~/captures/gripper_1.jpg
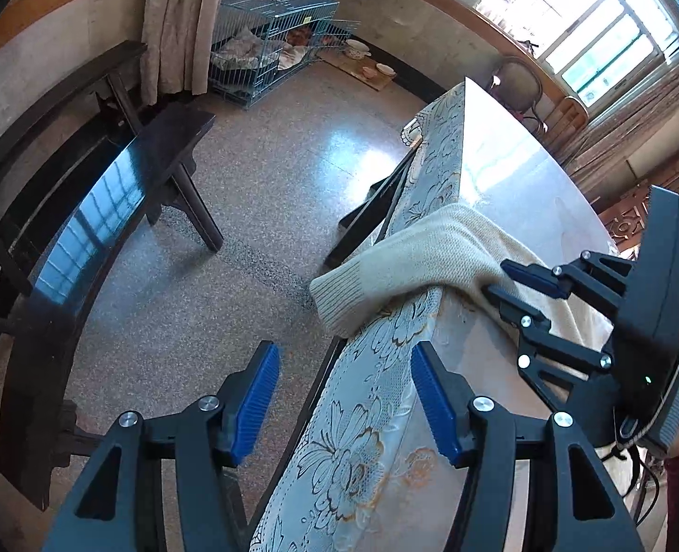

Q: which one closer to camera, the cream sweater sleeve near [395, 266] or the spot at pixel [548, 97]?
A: cream sweater sleeve near [395, 266]
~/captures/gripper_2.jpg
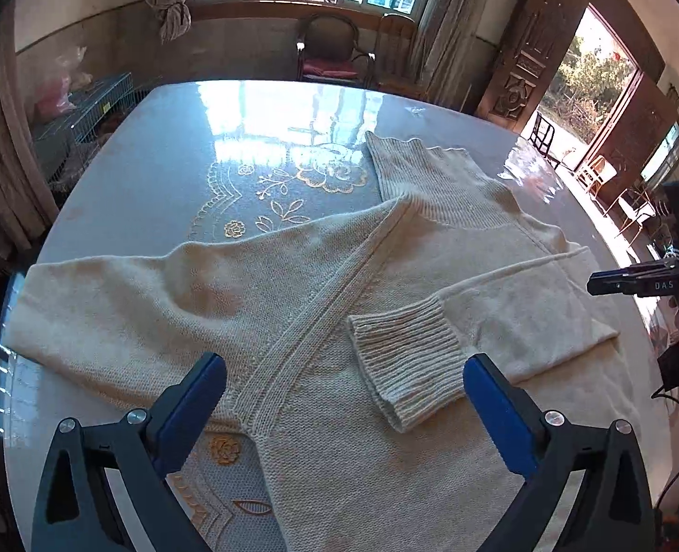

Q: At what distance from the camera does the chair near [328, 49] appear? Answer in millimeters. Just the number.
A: 1724
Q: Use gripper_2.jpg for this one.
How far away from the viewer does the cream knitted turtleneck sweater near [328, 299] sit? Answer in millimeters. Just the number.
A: 219
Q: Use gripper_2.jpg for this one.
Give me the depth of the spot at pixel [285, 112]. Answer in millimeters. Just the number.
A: 421
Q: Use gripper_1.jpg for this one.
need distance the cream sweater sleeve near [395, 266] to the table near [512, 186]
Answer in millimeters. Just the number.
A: 247
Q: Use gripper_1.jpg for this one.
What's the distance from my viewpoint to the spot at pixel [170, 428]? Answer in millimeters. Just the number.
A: 66
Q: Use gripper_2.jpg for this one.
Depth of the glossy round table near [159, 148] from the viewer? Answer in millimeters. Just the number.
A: 318
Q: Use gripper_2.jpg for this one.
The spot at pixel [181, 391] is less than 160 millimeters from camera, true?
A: Yep.
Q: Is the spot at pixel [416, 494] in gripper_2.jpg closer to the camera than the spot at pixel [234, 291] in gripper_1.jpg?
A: Yep.
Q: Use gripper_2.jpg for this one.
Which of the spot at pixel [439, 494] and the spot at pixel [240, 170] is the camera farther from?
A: spot at pixel [240, 170]
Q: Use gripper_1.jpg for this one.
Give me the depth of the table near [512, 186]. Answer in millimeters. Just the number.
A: 327
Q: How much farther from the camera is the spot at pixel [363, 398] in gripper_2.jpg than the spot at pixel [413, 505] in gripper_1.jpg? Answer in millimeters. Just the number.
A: 56
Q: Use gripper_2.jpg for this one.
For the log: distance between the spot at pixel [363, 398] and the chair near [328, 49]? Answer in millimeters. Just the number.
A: 2386
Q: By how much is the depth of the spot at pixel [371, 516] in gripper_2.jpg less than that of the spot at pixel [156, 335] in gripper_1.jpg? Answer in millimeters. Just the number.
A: 665
